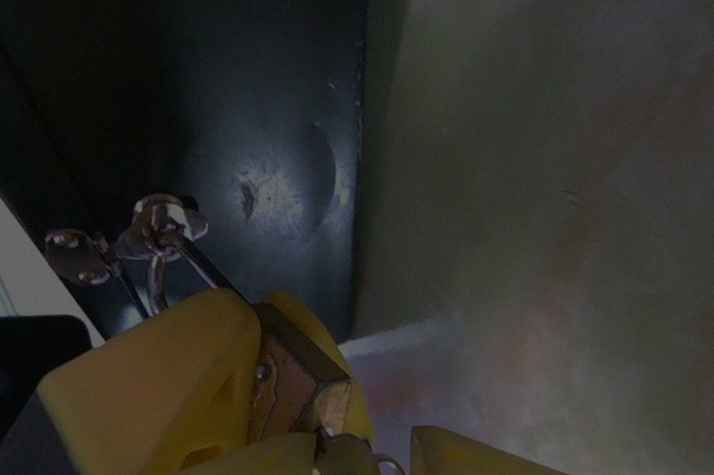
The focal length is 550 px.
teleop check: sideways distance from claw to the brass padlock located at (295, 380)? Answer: 0.011 metres left
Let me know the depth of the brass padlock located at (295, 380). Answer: 0.092 metres
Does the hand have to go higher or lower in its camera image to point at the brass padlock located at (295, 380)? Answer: up
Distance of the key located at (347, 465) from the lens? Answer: 0.090 metres
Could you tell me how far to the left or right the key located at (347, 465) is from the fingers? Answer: 0.002 metres left
